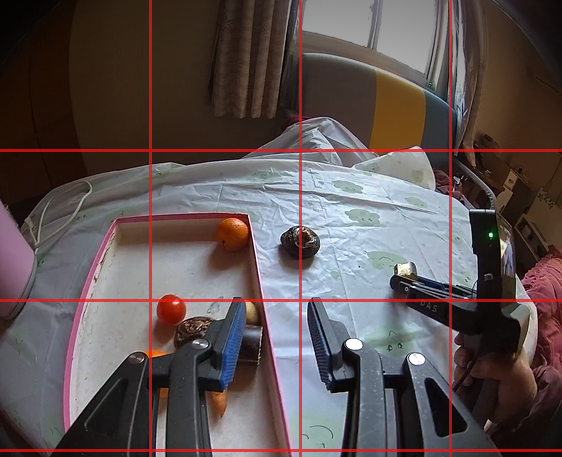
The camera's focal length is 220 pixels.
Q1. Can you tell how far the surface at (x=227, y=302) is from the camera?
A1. Roughly 21.0 cm.

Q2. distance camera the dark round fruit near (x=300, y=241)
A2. 25.9 cm or so.

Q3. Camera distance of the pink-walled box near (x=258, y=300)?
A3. Estimated at 19.8 cm.

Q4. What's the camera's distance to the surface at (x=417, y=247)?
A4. About 31.3 cm.

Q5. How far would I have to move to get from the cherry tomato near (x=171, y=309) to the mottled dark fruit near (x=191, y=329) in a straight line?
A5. It comes to 3.1 cm.

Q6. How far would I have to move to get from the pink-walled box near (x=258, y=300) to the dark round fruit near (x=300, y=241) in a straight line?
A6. About 9.5 cm apart.

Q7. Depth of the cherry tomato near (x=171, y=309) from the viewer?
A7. The depth is 17.2 cm.

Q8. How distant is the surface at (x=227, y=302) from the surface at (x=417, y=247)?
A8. 31.4 cm or so.

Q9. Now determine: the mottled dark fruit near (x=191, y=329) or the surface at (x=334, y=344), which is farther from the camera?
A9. The mottled dark fruit near (x=191, y=329).

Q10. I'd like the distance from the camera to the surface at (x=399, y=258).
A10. 28.8 cm from the camera.

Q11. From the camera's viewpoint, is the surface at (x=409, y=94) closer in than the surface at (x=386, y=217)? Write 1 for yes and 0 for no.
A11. 0

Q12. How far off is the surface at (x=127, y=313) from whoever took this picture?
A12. That's 17.8 cm.

